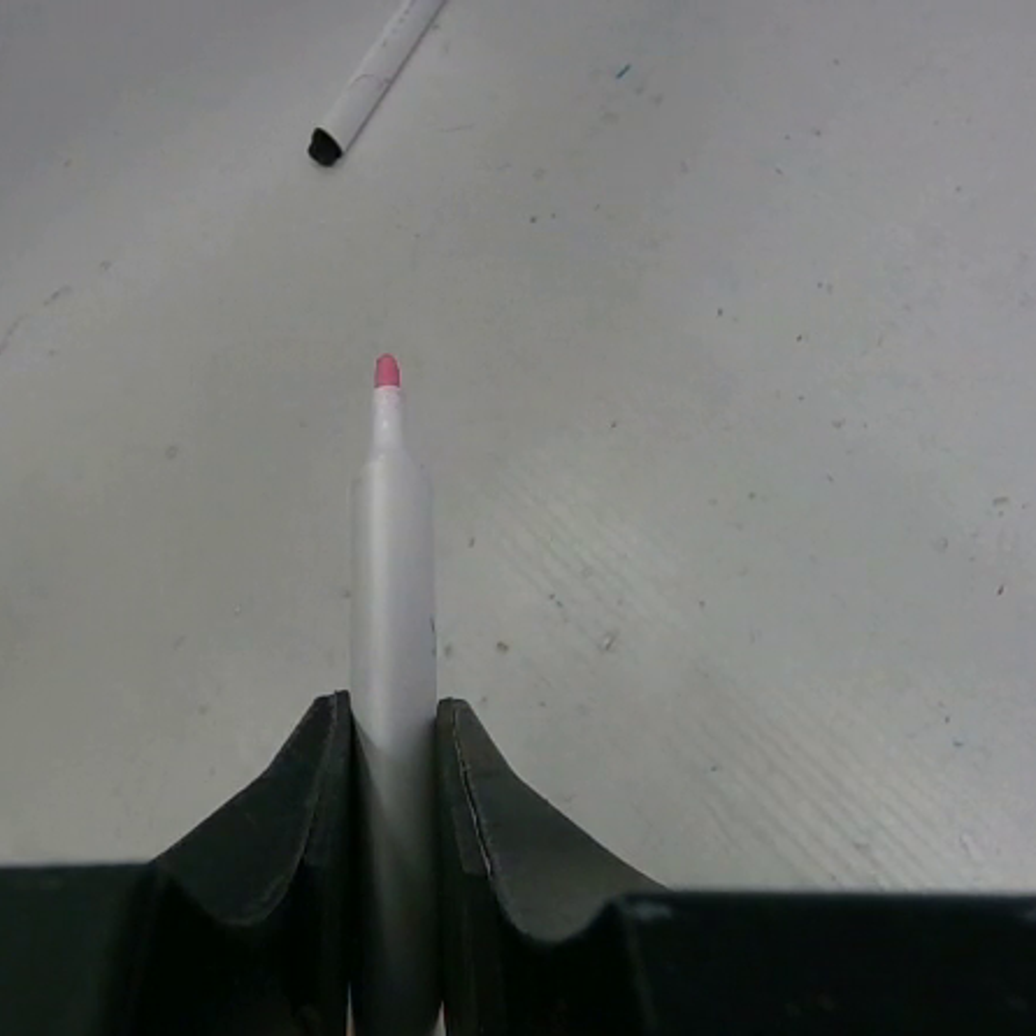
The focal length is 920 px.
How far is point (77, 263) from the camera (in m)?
0.354
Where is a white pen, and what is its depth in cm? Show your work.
Location: (396, 988)
Edges: (358, 735), (433, 734)
Size in pixels = sqrt((433 - 358)**2 + (735 - 734)**2) = 75 px
Actual size ~ 1.0 cm
Depth = focal length * actual size / size in pixels = 920 * 1.0 / 75 = 12.3 cm
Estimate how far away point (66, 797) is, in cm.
28.2
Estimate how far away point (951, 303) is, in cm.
25.3
